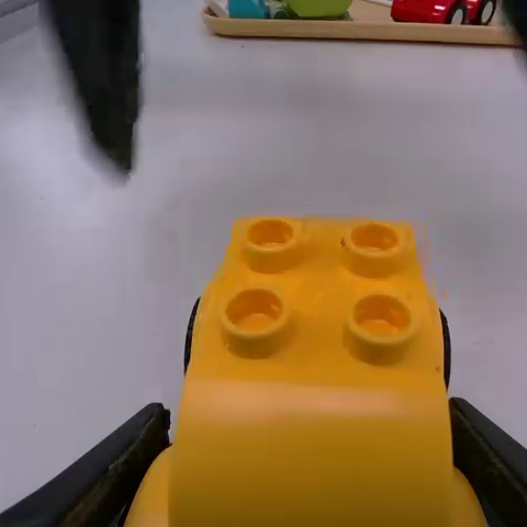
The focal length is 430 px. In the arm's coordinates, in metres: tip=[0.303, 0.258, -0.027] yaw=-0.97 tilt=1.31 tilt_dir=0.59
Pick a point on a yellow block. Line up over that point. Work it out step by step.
Yellow block: at (313, 417)
Going straight down, the gripper lands at: (306, 426)
Offset right in the picture ~ -0.001 m
Offset up in the picture ~ -0.020 m (measured in the arm's xy plane; from this camera angle, the point appears above the landing spot)
Picture right, in the arm's axes = (cos(yaw), sin(yaw)) = (cos(-0.97), sin(-0.97)) = (0.565, -0.825)
Picture up, in the arm's axes = (-sin(yaw), cos(yaw)) = (0.825, 0.565)
Move = offset right * picture right + offset up * picture up = -0.001 * (0.565, -0.825) + (-0.020) * (0.825, 0.565) = (-0.017, -0.010) m
Goal = tip + move = (0.303, 0.258) + (-0.017, -0.010) = (0.286, 0.248) m
Distance to move = sqrt((-0.017)**2 + (-0.010)**2) = 0.01972 m
Lined up already (within 0.02 m)? 0.01972 < 0.02, so yes
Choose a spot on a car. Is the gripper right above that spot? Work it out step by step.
Car: at (427, 15)
Going straight down, the gripper lands at: (306, 426)
Offset right in the picture ~ 0.101 m
Offset up in the picture ~ 0.355 m
Picture right, in the arm's axes = (cos(yaw), sin(yaw)) = (cos(-0.97), sin(-0.97)) = (0.565, -0.825)
Picture up, in the arm's axes = (-sin(yaw), cos(yaw)) = (0.825, 0.565)
Move = offset right * picture right + offset up * picture up = 0.101 * (0.565, -0.825) + 0.355 * (0.825, 0.565) = (0.350, 0.117) m
Goal = tip + move = (0.303, 0.258) + (0.350, 0.117) = (0.653, 0.375) m
Distance to move = sqrt(0.350**2 + 0.117**2) = 0.369 m
Lined up (within 0.02 m)? 0.369 >= 0.02, so no
